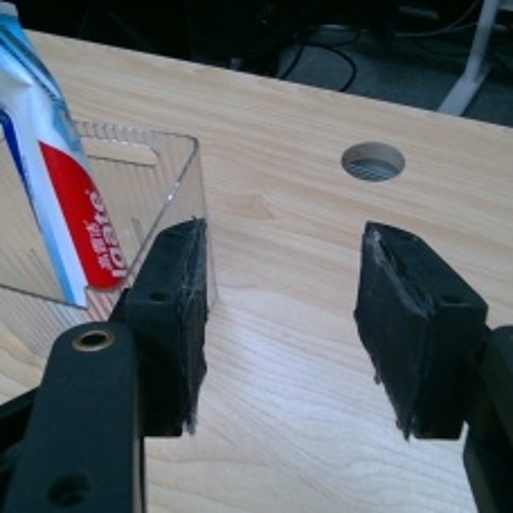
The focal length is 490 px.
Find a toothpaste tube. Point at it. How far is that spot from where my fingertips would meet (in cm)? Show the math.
Where the fingertips would meet: pixel (283, 273), depth ≈ 11.2 cm
Toothpaste tube: pixel (21, 88), depth ≈ 22.7 cm
Ahead = object depth − fingertip depth = 22.7 − 11.2 = 11.5 cm
Right of the fingertips ≈ -11.3 cm
Down from the fingertips ≈ -7.9 cm
Distance = √(ahead² + right² + down²) = √(11.5² + (-11.3)² + (-7.9)²) = 18.0 cm
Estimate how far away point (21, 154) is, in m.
0.238
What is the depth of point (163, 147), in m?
0.248
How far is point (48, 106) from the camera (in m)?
0.231
